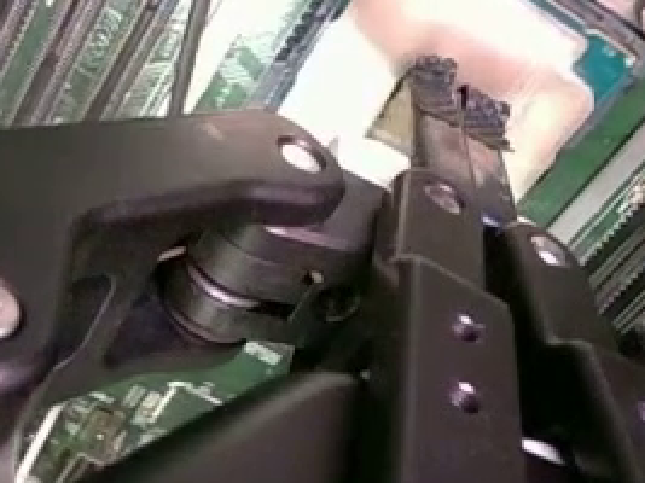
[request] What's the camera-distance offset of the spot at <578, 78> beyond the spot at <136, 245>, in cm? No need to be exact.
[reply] 5 centimetres
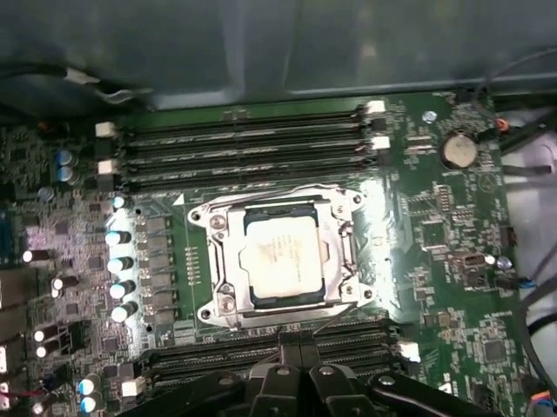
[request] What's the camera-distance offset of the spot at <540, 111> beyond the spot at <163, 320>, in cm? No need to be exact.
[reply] 5 centimetres
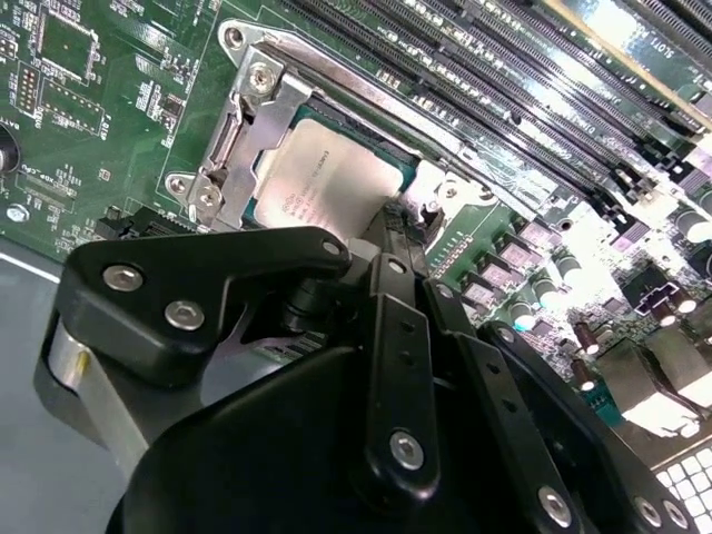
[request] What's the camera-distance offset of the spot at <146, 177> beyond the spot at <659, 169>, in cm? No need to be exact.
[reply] 3 centimetres
